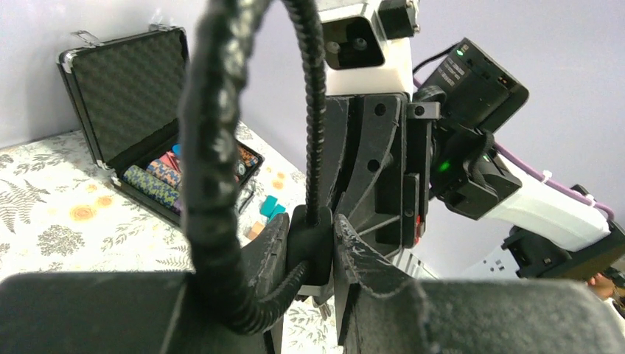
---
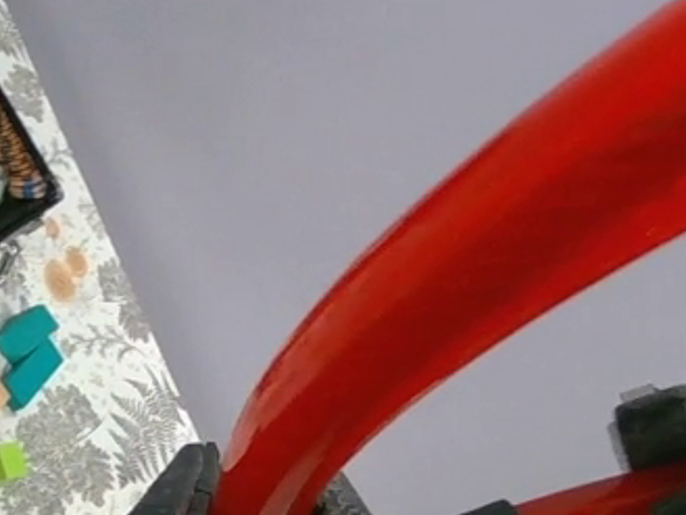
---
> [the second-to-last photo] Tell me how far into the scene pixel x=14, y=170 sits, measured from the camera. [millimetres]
About 539 mm
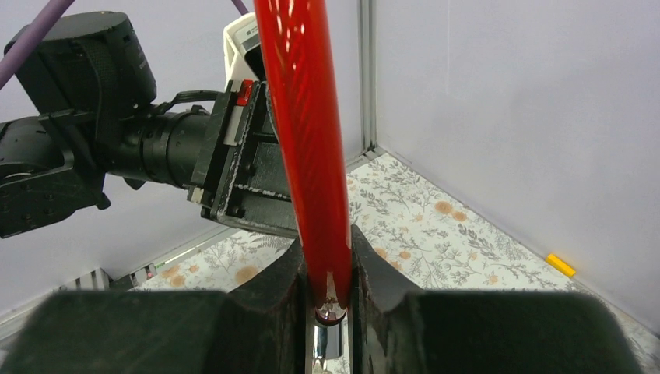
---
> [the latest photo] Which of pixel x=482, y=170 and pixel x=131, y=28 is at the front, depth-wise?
Pixel x=131, y=28
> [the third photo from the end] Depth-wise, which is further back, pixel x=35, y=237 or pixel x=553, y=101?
Pixel x=553, y=101
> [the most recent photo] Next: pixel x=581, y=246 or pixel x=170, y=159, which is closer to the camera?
Pixel x=170, y=159
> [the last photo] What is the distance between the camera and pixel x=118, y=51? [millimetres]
About 213 mm
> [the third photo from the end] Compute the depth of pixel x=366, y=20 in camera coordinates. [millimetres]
About 176 mm
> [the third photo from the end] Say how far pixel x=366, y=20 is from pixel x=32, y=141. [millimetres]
About 706 mm
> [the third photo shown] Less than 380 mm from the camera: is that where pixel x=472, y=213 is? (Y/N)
N
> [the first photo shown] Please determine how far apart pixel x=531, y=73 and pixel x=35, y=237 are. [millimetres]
About 925 mm
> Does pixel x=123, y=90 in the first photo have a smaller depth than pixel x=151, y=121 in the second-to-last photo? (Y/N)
Y
